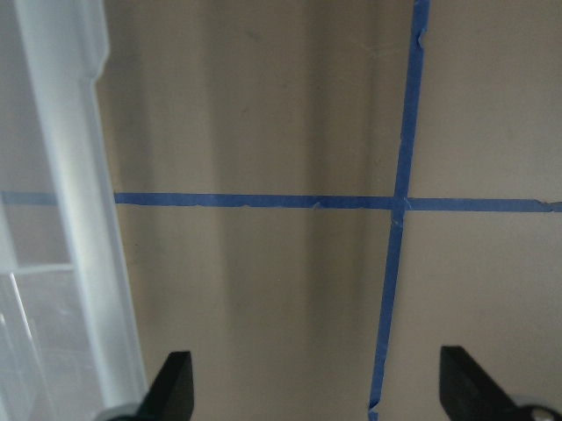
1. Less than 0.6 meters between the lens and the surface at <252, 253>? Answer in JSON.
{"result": true}
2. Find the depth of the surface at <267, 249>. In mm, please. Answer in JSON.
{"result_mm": 318}
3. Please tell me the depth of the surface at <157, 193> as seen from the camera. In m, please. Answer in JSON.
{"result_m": 0.302}
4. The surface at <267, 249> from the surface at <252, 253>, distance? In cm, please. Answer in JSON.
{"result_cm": 1.2}
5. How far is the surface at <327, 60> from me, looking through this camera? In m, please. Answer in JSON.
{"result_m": 0.269}
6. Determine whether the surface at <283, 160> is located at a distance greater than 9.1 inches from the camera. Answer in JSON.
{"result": true}
